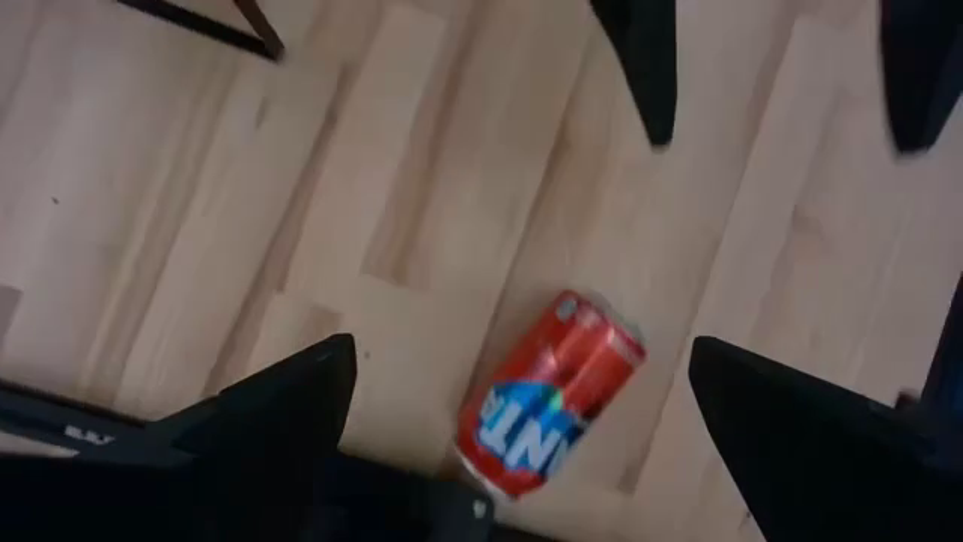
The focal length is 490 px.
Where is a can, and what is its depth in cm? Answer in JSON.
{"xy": [574, 360], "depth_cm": 26.9}
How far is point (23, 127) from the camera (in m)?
0.288
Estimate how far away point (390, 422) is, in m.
0.320
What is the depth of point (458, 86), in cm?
32.2
